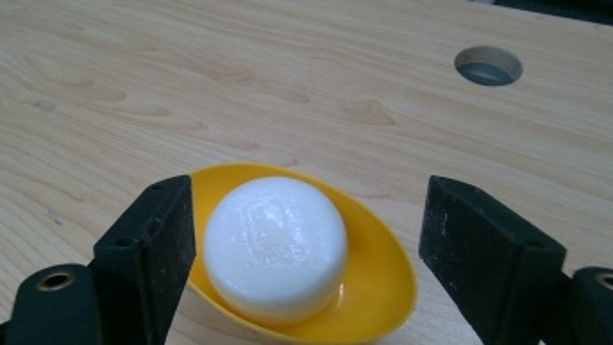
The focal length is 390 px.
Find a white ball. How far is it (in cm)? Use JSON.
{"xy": [276, 238], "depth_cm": 16.7}
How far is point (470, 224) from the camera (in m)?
0.081
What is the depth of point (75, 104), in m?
0.332
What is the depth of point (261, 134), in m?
0.289
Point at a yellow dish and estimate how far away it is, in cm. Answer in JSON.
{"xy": [370, 308], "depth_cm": 17.0}
